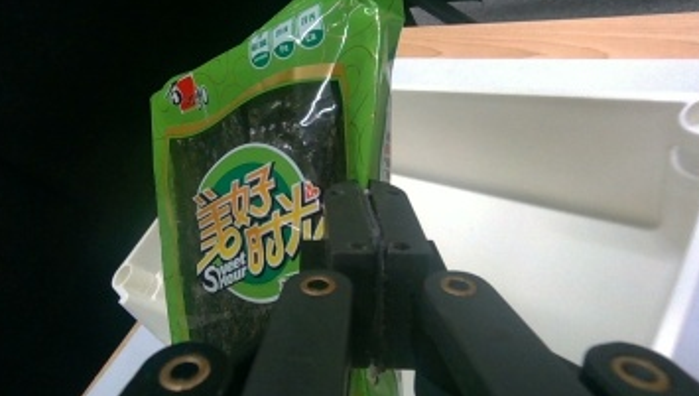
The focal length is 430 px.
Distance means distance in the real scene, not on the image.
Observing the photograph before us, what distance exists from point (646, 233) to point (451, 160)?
0.11 m

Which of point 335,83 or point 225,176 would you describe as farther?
point 225,176

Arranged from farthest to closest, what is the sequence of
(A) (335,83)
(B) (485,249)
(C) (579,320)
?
(B) (485,249) → (C) (579,320) → (A) (335,83)

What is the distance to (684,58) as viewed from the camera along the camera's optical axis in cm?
28.1

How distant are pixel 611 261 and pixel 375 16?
0.18m

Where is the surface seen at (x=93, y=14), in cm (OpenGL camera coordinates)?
(-53.4, 38.2, -85.3)

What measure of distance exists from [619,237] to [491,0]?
1470 mm

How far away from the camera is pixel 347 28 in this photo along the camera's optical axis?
0.12 meters

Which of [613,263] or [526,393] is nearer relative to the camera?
[526,393]

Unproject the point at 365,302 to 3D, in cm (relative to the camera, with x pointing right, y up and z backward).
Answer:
(0.3, -2.0, -8.1)

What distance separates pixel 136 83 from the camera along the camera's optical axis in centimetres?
94.4

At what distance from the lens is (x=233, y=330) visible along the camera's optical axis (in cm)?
14.2

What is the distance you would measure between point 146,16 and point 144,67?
0.11 m

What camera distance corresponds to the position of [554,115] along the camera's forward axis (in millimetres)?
197

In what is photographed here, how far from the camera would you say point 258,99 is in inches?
5.50

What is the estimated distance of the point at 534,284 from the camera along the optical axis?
22.9 centimetres

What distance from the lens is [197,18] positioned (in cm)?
100.3

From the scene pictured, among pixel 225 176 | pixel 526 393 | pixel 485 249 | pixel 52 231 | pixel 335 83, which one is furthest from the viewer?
pixel 52 231

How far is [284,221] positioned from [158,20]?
1.00 meters

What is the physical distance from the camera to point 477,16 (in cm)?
145.0

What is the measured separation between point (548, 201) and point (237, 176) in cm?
18.1

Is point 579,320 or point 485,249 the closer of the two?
point 579,320

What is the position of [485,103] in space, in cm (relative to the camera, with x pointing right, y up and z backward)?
(6.7, 4.7, -21.6)
